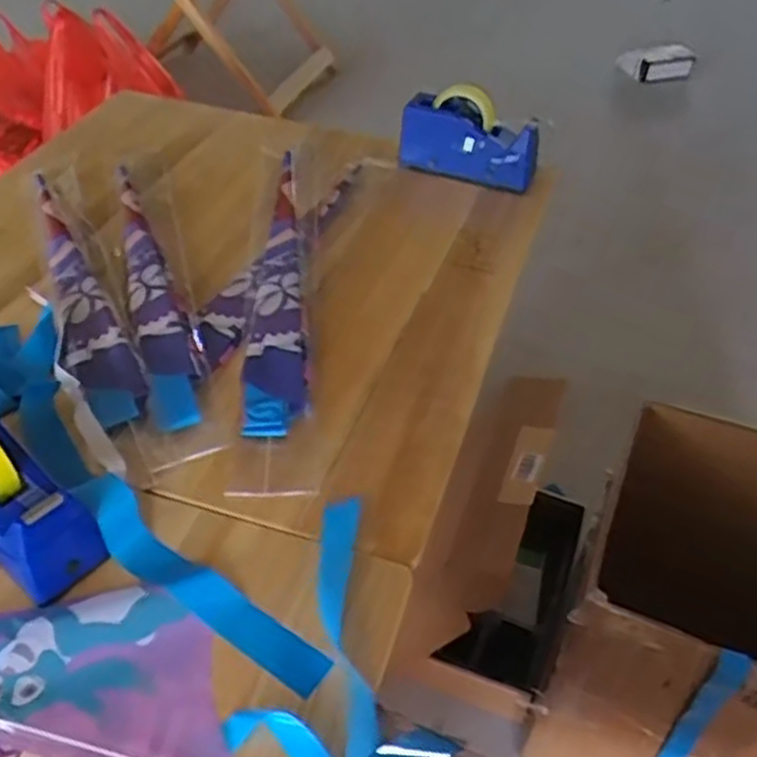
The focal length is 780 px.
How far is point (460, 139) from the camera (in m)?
1.14
